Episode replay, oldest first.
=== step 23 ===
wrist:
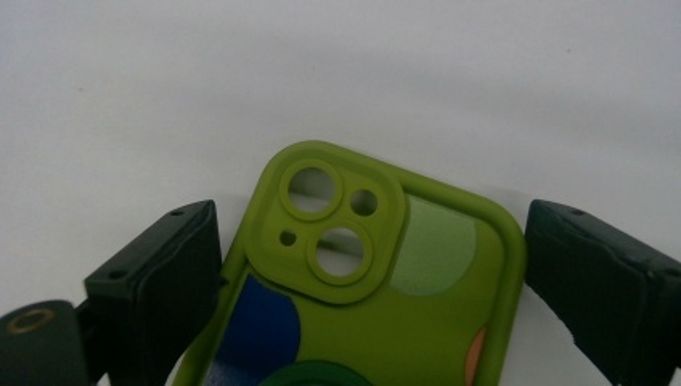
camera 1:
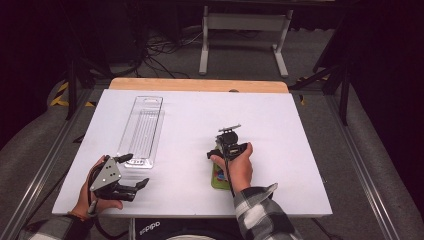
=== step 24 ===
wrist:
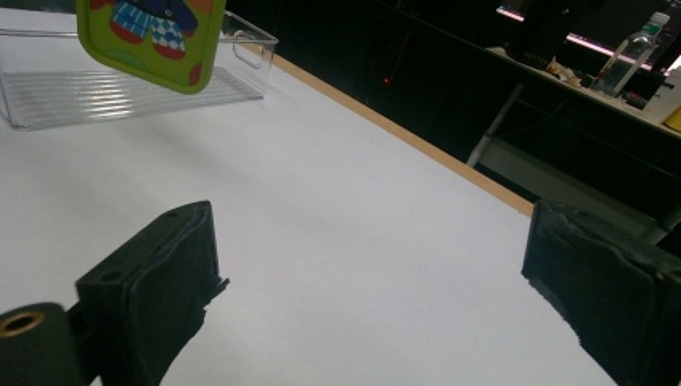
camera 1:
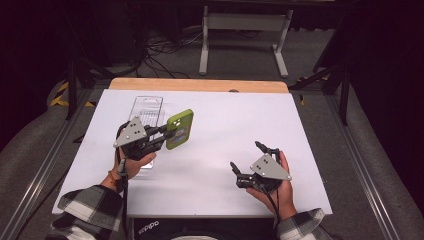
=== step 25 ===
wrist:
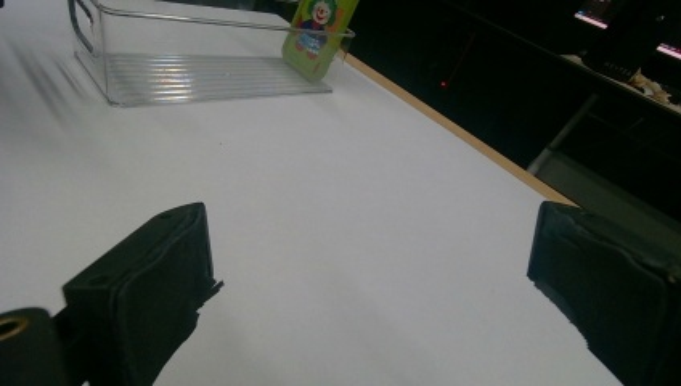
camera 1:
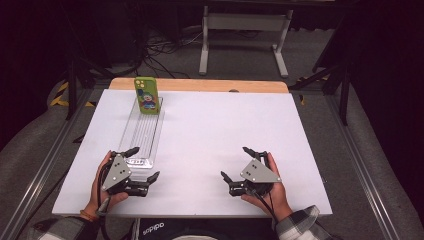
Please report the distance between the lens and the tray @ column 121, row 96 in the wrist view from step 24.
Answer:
0.336 meters
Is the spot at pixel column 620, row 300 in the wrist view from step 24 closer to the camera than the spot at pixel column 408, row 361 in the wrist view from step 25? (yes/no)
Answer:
yes
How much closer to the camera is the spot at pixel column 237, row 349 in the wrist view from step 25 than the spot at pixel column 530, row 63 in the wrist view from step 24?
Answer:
0.954 meters
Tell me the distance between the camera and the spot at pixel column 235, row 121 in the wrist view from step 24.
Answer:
0.376 meters
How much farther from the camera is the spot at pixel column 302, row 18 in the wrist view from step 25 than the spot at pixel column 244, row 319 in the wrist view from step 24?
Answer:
0.232 meters
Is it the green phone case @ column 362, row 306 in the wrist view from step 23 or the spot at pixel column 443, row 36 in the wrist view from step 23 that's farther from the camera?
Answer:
the spot at pixel column 443, row 36 in the wrist view from step 23
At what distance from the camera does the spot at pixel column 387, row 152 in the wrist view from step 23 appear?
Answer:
0.113 meters
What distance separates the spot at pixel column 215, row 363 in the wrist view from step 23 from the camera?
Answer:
0.080 meters
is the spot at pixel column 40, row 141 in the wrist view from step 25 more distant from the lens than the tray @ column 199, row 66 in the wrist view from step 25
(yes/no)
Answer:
no
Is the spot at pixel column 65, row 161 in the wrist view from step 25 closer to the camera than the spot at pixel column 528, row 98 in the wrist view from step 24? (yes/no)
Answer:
yes
